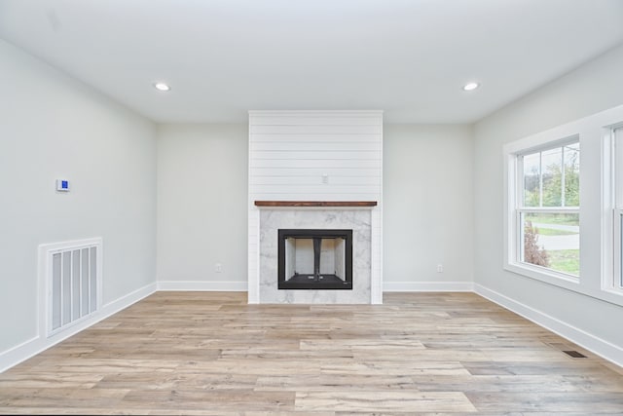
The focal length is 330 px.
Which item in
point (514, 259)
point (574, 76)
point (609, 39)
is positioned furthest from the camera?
point (514, 259)

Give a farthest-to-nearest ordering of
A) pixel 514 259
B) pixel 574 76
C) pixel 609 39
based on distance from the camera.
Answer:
1. pixel 514 259
2. pixel 574 76
3. pixel 609 39

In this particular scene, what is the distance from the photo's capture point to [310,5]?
2.00 metres

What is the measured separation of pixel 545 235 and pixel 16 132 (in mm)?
4918

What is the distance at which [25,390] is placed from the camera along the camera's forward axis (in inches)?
83.8

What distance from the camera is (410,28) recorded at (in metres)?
2.24

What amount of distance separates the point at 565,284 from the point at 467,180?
6.83 ft

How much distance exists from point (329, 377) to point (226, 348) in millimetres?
986

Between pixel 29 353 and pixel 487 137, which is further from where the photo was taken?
pixel 487 137

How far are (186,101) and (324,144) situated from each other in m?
1.71

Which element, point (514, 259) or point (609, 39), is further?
point (514, 259)

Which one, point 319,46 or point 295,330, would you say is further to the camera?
point 295,330

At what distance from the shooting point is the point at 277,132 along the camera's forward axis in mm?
4145

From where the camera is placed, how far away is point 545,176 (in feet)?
11.3

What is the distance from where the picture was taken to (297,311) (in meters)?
3.82

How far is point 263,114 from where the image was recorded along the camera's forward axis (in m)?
4.13

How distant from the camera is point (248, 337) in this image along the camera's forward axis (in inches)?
119

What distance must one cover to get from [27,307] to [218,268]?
7.80 feet

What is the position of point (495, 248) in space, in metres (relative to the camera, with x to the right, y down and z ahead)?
(2.37, 0.52, 4.18)

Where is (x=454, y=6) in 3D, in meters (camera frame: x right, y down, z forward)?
(0.88, -1.24, 2.00)

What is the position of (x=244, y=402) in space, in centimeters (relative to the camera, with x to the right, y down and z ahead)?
(-41, 120, 201)

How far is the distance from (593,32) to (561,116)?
923 millimetres

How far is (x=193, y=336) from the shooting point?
120 inches
